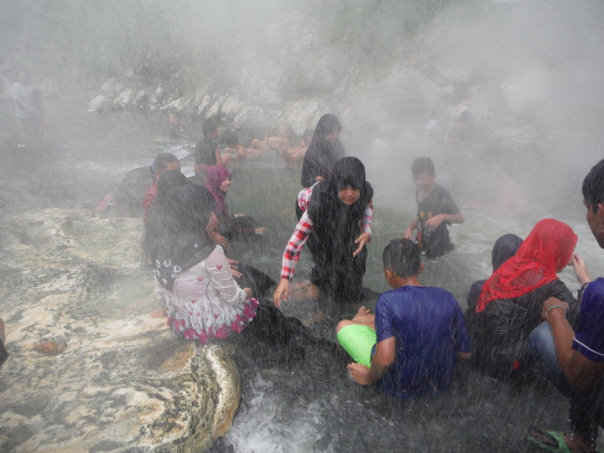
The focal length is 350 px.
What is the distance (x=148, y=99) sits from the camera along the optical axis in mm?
22531

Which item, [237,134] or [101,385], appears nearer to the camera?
[101,385]

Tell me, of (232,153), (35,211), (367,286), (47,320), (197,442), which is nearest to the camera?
(197,442)

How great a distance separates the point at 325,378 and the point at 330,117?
313cm

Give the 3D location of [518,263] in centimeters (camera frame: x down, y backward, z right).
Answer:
(25, -238, 148)

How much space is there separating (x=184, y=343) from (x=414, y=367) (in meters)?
1.74

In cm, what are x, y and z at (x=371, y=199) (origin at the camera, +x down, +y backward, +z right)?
(-26, -337, 67)

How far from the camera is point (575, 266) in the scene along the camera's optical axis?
2.54 m

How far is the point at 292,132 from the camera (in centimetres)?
1245

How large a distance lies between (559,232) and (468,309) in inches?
34.3

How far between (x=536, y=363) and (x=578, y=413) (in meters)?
0.38

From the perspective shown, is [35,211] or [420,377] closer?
[420,377]

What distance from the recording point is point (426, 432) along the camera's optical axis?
225cm

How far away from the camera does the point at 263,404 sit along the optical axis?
242 centimetres

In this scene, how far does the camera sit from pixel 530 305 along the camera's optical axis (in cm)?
229

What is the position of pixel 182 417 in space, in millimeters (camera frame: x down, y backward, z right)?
(1173, -2137, -735)

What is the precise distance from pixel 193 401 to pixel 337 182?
1.97m

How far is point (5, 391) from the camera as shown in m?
2.24

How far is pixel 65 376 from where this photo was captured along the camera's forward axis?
94.3 inches

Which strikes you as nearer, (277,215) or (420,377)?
(420,377)

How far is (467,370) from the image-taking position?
2635 mm

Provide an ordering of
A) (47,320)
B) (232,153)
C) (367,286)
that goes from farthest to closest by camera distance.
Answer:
(232,153), (367,286), (47,320)

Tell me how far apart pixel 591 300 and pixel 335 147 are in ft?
11.3
